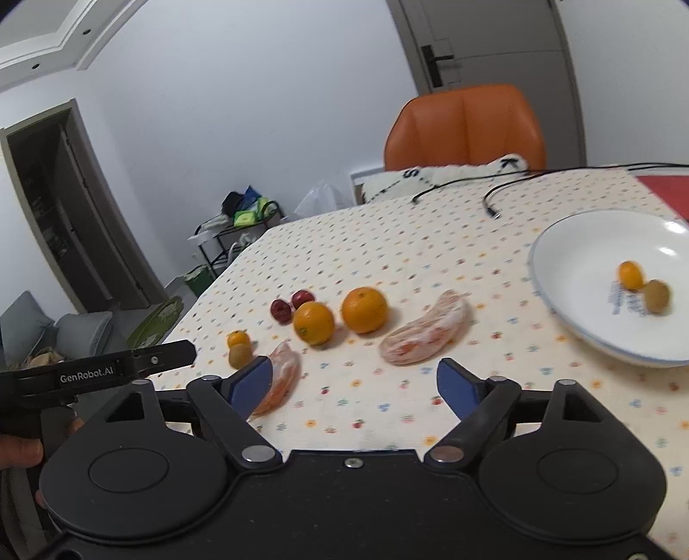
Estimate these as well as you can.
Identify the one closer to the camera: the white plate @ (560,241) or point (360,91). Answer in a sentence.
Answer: Weighing the white plate @ (560,241) against point (360,91) for camera distance, the nearer is the white plate @ (560,241).
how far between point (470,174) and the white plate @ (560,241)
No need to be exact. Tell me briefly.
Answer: Straight-line distance, point (470,174) to the white plate @ (560,241): 57cm.
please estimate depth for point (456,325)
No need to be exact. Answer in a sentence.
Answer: From the lens, point (456,325) is about 24cm away.
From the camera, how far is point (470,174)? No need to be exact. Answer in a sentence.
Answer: Point (470,174) is at a depth of 75cm.
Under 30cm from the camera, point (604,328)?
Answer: yes
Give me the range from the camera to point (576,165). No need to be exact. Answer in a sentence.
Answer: From the lens, point (576,165) is about 138cm away.
